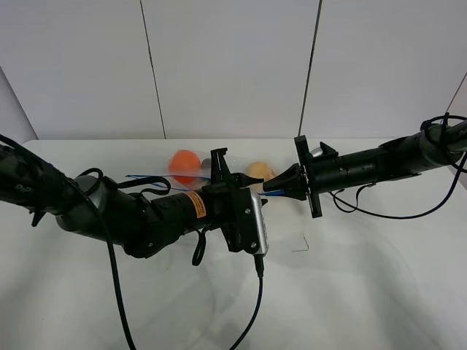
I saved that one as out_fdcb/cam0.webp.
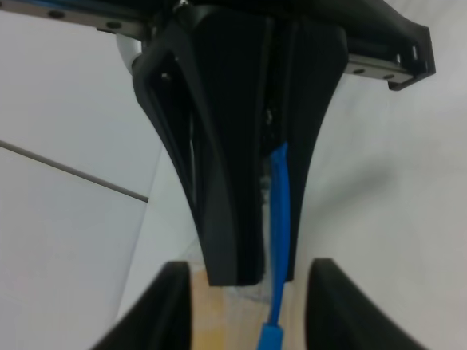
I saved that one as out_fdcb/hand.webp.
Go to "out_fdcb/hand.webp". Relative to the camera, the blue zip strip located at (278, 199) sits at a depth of 120 mm.
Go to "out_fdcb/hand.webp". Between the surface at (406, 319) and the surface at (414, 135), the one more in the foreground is the surface at (406, 319).
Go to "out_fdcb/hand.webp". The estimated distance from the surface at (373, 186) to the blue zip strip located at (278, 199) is 166 mm.
